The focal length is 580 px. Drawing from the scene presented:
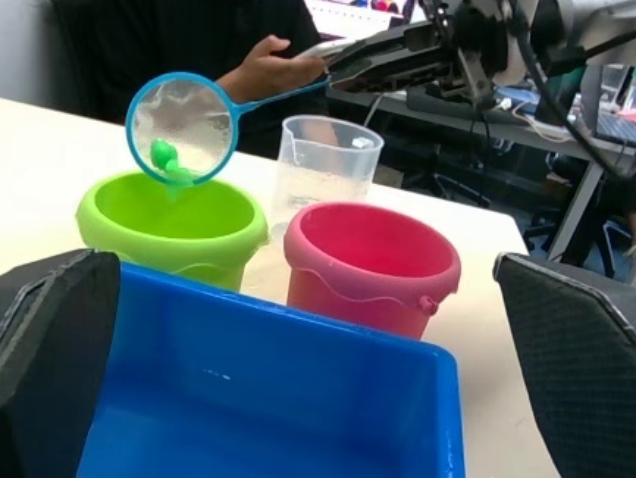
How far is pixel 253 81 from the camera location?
94.0cm

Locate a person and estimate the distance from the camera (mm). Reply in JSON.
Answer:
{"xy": [222, 9], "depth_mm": 985}

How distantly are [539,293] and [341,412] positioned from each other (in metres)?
0.23

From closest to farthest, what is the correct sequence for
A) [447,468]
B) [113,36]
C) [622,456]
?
[622,456] → [447,468] → [113,36]

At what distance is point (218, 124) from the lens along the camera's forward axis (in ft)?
1.22

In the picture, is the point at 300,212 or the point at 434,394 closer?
the point at 434,394

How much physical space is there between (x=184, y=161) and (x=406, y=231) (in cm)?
15.2

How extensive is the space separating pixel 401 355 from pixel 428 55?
186 millimetres

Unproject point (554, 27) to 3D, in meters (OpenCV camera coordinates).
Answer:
(0.135, -0.121, 0.335)

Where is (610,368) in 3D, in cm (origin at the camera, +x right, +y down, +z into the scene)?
(3.4, 1.5, 6.8)

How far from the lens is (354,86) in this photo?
39.5cm

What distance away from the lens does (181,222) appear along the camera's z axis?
406 mm

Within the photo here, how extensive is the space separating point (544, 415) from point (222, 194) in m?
0.33

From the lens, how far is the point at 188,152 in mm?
376

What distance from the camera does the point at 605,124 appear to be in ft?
4.28

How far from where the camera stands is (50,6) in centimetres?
92.0

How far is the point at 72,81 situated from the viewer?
102.4cm
